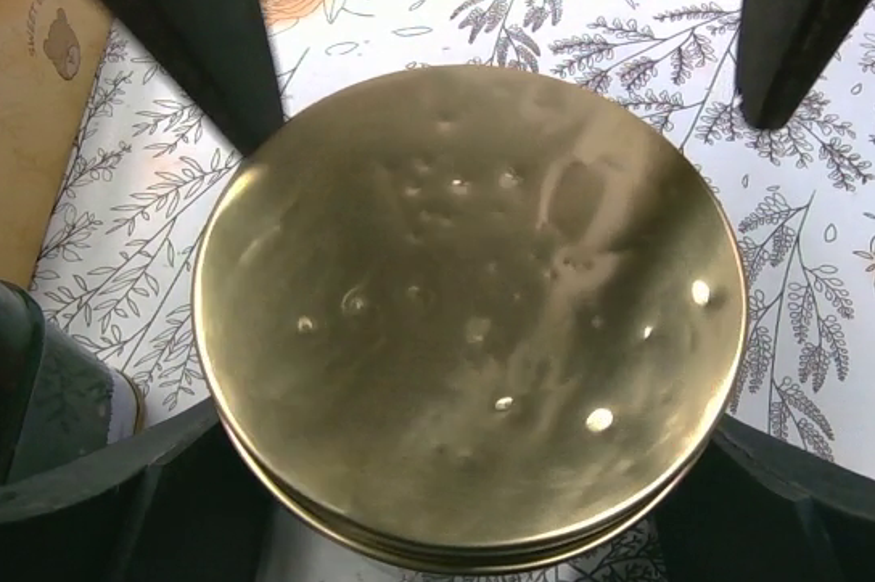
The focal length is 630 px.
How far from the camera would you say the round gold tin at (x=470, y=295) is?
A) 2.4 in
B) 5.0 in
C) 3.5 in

C

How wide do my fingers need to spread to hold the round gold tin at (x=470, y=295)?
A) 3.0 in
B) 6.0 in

A

